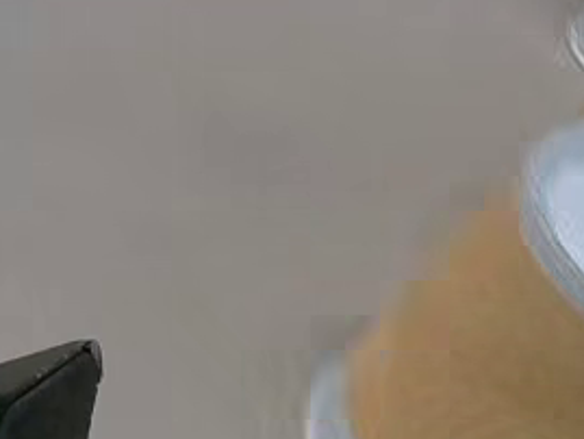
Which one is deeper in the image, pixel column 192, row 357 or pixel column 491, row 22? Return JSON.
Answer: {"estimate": "pixel column 491, row 22"}
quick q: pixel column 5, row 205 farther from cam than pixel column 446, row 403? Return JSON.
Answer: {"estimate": true}
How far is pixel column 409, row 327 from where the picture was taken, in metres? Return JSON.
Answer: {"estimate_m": 0.174}
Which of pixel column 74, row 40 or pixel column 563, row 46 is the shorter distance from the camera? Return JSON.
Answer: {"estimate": "pixel column 74, row 40"}
